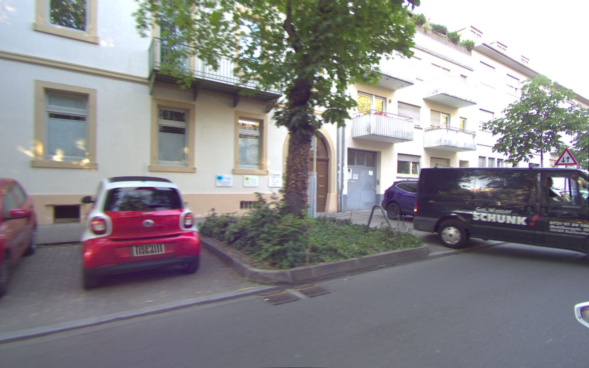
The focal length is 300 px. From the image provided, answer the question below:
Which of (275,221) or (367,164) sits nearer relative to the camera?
(275,221)

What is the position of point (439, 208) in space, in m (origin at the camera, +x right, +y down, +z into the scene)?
(3.69, 0.56, 7.78)

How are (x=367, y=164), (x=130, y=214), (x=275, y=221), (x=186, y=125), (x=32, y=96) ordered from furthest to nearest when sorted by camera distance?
(x=367, y=164) > (x=186, y=125) > (x=32, y=96) > (x=275, y=221) > (x=130, y=214)

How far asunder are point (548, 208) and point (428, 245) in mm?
2539

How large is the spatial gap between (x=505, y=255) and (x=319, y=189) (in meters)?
8.14

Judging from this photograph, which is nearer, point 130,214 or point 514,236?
point 130,214

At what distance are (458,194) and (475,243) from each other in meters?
1.61

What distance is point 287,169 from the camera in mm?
5934

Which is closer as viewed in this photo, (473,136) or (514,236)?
(514,236)

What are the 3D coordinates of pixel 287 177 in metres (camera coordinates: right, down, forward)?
(-0.18, -0.16, 5.90)

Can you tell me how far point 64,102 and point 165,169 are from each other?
3236 millimetres

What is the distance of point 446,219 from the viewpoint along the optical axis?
7872mm

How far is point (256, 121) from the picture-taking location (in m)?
12.0

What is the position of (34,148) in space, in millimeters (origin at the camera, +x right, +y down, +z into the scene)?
(-7115, -987, 8189)

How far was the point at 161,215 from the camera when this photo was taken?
4.62 metres

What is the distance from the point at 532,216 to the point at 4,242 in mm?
9488

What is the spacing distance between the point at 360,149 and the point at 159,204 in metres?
12.2

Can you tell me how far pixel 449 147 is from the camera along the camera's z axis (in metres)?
18.5

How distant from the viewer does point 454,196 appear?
7.53 m

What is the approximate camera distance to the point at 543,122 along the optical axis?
12.8m

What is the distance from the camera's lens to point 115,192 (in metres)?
4.43

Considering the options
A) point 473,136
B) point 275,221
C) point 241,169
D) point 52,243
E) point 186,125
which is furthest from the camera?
point 473,136

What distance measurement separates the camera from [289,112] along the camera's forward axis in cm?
578
